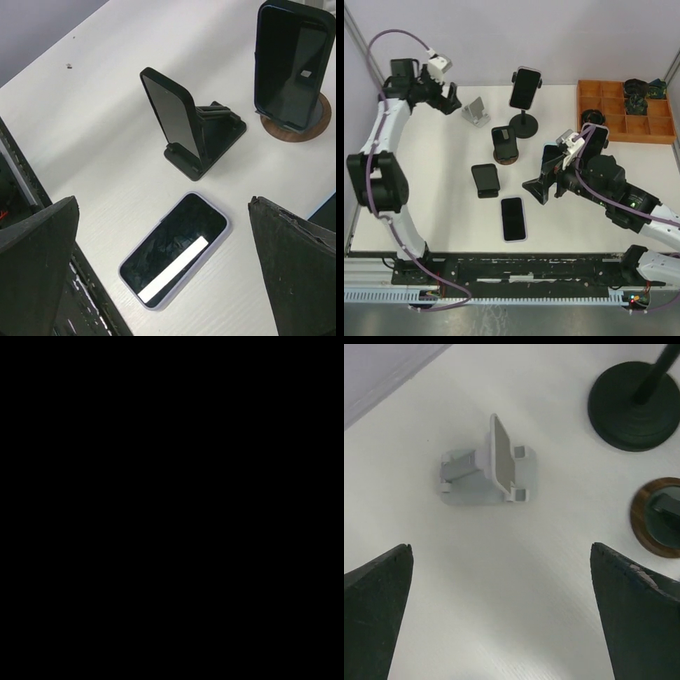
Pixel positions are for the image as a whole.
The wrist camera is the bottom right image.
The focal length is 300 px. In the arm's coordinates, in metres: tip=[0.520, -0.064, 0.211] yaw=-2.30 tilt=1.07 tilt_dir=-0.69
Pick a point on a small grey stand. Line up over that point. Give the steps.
Small grey stand: at (487, 474)
Going straight down, the gripper lands at: (513, 561)
Gap right in the picture ≈ -0.017 m
Gap up in the picture ≈ 0.069 m
Picture right, in the arm's axes = (cos(yaw), sin(yaw)) = (cos(-2.30), sin(-2.30)) = (-0.666, -0.746)
Picture up, in the arm's axes = (-sin(yaw), cos(yaw)) = (0.746, -0.666)
Move = gap right × picture right + gap up × picture up = -0.017 × (-0.666, -0.746) + 0.069 × (0.746, -0.666) = (0.063, -0.033) m
Goal = tip + move = (0.520, -0.064) + (0.063, -0.033) = (0.583, -0.097) m
Distance to move = √(0.063² + (-0.033)²) = 0.071 m
Lined up before moving (within 0.02 m)? 0.071 ≥ 0.02, so no
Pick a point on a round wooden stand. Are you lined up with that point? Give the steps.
Round wooden stand: at (671, 520)
Going straight down, the gripper lands at: (513, 561)
Gap right in the picture ≈ 0.175 m
Gap up in the picture ≈ 0.043 m
Picture right, in the arm's axes = (cos(yaw), sin(yaw)) = (cos(-2.30), sin(-2.30)) = (-0.666, -0.746)
Picture up, in the arm's axes = (-sin(yaw), cos(yaw)) = (0.746, -0.666)
Move = gap right × picture right + gap up × picture up = 0.175 × (-0.666, -0.746) + 0.043 × (0.746, -0.666) = (-0.084, -0.159) m
Goal = tip + move = (0.520, -0.064) + (-0.084, -0.159) = (0.436, -0.223) m
Distance to move = √((-0.084)² + (-0.159)²) = 0.180 m
Lined up (within 0.02 m)? 0.180 ≥ 0.02, so no
